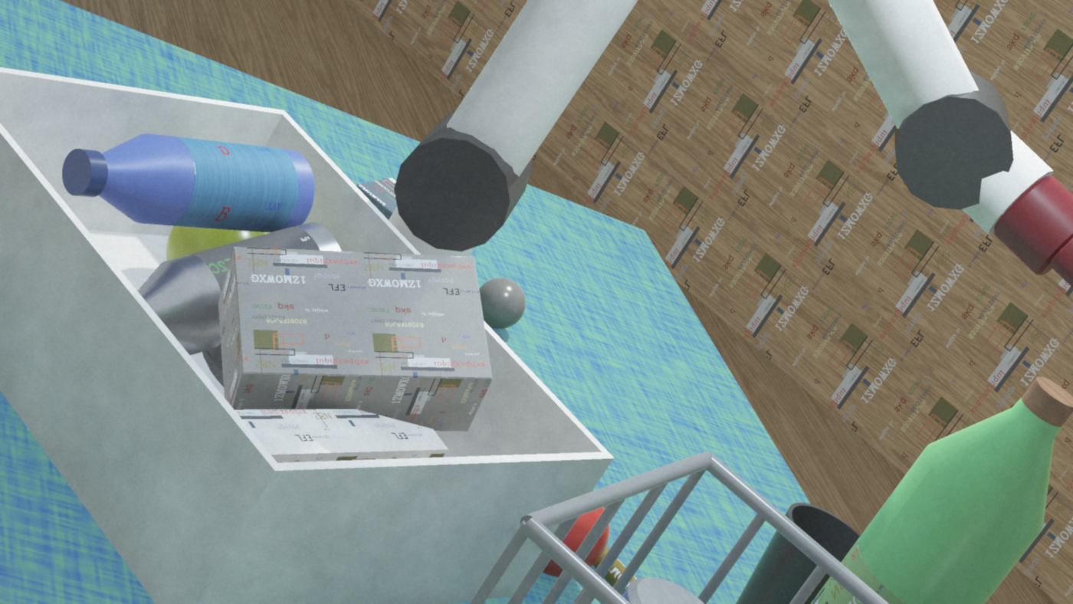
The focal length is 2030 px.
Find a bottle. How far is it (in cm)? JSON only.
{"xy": [196, 182], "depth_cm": 131.5}
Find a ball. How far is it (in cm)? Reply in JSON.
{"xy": [502, 303], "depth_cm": 166.9}
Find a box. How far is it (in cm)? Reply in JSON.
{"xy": [355, 334], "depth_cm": 122.9}
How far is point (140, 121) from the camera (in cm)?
142.4
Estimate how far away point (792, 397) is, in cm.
464.4
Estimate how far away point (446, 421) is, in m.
1.275
